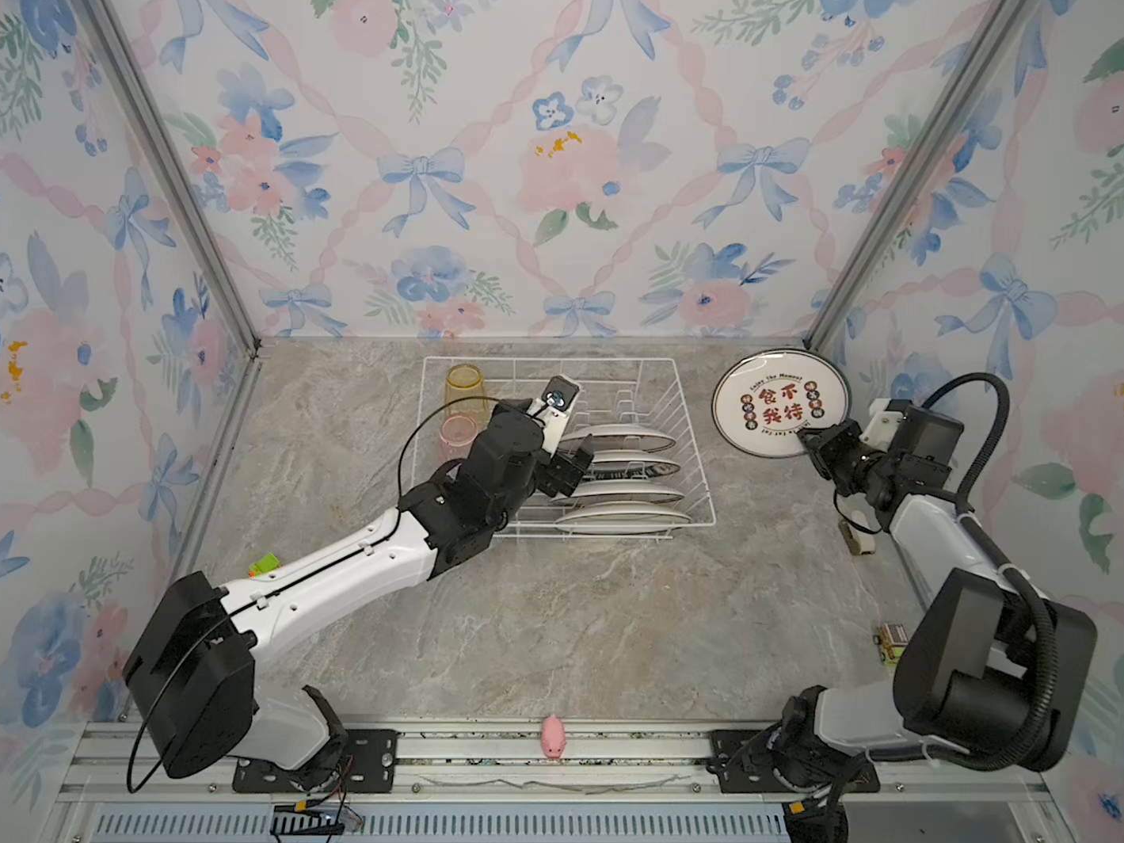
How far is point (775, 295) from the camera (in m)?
1.178
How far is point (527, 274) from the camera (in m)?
1.143
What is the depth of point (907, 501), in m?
0.627
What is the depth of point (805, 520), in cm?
97.7
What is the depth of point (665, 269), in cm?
113.8
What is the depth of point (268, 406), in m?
1.128
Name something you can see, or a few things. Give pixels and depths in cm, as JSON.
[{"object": "pink pig toy on rail", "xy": [554, 734], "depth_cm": 76.7}]
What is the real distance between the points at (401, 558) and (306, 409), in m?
0.671
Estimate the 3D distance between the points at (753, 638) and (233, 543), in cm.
80.8
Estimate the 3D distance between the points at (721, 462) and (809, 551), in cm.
19.7
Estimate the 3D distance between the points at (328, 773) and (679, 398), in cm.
73.6
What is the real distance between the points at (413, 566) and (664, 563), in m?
0.537
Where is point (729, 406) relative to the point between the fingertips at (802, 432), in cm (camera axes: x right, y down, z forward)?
-8.1, -3.8, 7.5
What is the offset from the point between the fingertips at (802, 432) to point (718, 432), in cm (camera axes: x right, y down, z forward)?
-11.2, 0.3, 4.5
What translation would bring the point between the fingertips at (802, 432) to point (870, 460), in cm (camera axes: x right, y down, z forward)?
1.1, 2.9, -14.5
